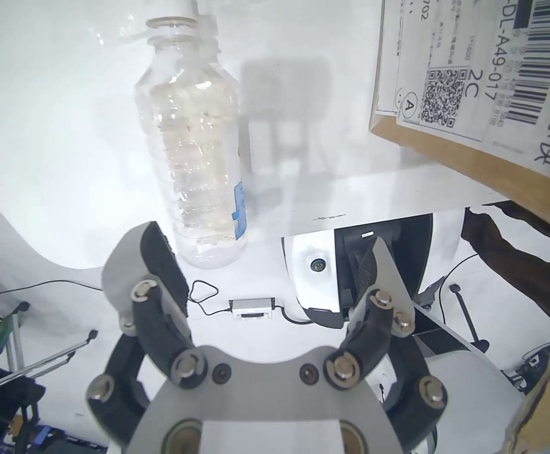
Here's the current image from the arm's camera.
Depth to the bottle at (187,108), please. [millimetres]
The distance between the lens and the bottle at (187,108) is 122 millimetres.
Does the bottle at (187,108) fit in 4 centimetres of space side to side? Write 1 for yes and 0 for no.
0
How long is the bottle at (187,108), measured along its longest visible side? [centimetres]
Judging from the image, the bottle at (187,108) is about 16.8 centimetres long.
